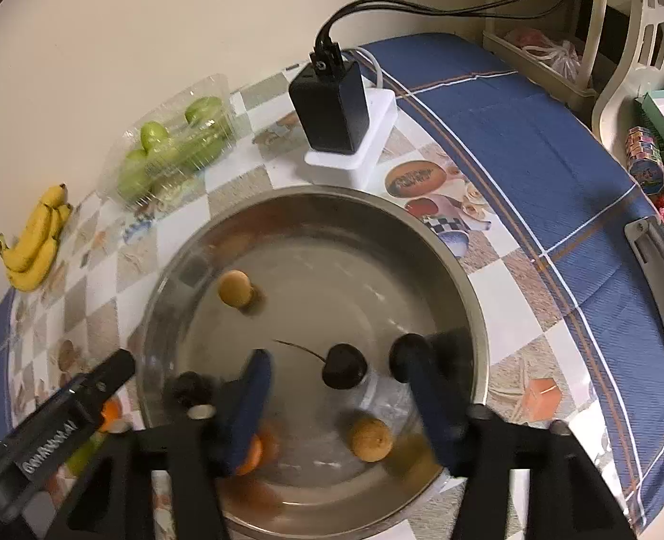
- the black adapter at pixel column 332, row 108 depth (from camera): 17.0 centimetres
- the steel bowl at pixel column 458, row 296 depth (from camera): 14.9 centimetres
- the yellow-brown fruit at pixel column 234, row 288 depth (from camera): 19.5 centimetres
